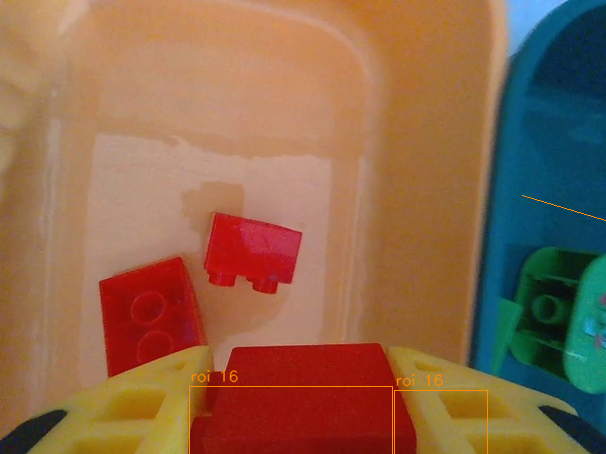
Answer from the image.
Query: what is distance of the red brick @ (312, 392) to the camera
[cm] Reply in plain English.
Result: The camera is 7.3 centimeters from the red brick @ (312, 392).
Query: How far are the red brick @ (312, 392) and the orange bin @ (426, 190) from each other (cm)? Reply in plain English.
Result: approx 9.1 centimeters
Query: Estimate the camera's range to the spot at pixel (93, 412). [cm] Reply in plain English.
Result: The spot at pixel (93, 412) sits about 6.4 centimeters away.
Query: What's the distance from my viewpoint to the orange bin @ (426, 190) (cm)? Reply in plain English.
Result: Roughly 13.8 centimeters from the viewpoint.
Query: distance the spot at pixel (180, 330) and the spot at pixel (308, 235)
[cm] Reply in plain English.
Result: About 6.6 centimeters apart.
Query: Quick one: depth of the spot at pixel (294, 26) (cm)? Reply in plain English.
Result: I'd say 15.8 centimeters.
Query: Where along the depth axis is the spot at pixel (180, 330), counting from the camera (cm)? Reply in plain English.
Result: It's about 13.4 centimeters away.
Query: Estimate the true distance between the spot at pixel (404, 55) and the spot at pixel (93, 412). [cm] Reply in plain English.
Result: I get 15.5 centimeters.
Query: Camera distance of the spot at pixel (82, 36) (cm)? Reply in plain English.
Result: Close to 13.9 centimeters.
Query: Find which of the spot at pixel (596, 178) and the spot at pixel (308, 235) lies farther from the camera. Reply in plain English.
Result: The spot at pixel (596, 178).
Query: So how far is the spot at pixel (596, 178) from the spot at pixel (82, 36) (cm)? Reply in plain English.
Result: Close to 25.4 centimeters.
